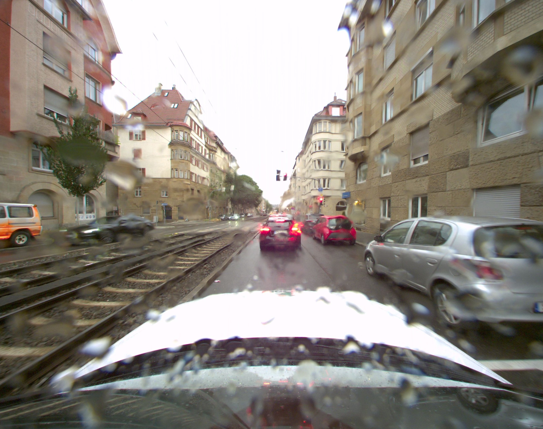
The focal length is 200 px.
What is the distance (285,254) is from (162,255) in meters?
4.85

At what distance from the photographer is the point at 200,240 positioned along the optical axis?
1175cm

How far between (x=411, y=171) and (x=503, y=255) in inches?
359

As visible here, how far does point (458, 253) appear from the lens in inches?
106

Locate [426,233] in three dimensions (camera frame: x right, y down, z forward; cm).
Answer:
(273, 36, 366)

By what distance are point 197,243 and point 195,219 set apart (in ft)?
105

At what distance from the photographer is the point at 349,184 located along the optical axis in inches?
753

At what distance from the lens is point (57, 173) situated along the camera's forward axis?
12.3 metres

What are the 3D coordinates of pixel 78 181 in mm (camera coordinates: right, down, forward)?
(-12360, -1995, 12732)

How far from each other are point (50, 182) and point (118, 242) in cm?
1030

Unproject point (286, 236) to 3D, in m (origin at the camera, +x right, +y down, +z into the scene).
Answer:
(0.48, 0.96, 8.50)

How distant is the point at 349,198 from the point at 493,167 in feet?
41.2

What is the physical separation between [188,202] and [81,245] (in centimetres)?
2830

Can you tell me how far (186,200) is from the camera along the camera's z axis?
3657 cm

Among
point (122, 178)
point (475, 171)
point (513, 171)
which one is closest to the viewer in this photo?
point (513, 171)

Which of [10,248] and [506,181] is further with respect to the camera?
[10,248]

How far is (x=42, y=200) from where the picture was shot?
1445cm

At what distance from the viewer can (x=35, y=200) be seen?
14.1 metres

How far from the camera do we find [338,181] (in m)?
35.1

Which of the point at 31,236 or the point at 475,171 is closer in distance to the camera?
the point at 475,171

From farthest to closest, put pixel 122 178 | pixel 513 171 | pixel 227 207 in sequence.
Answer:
pixel 227 207
pixel 122 178
pixel 513 171

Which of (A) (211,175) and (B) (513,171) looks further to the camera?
(A) (211,175)

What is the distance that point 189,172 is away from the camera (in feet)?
121
